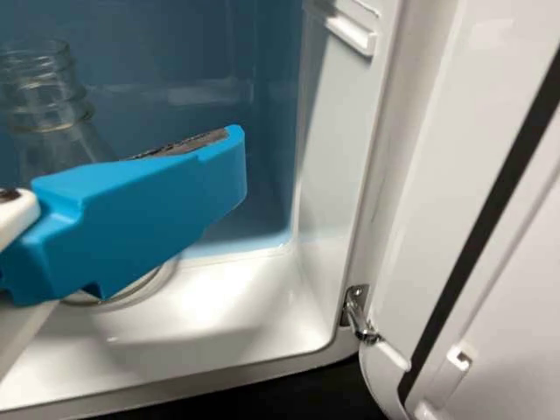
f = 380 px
(1) What depth does the camera see the flask at 45,97 at? [inches]
Solution: approx. 6.8 in
(2) How far away from the viewer does the spot at 52,96 sit? [inches]
Solution: approx. 6.9 in
(3) How far away does the spot at 486,154 sit from the point where this was shot? [inches]
Solution: approx. 4.4 in
